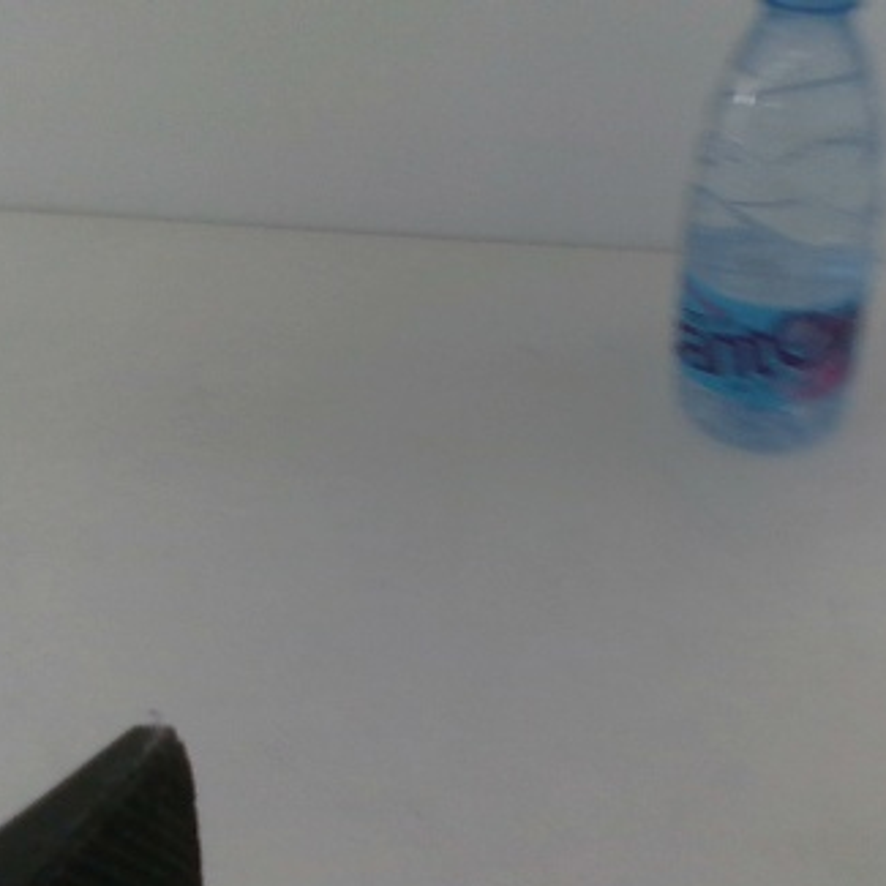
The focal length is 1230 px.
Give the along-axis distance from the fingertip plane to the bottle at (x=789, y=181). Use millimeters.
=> 293 mm.
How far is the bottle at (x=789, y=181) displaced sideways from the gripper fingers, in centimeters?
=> Right 8.0 cm.
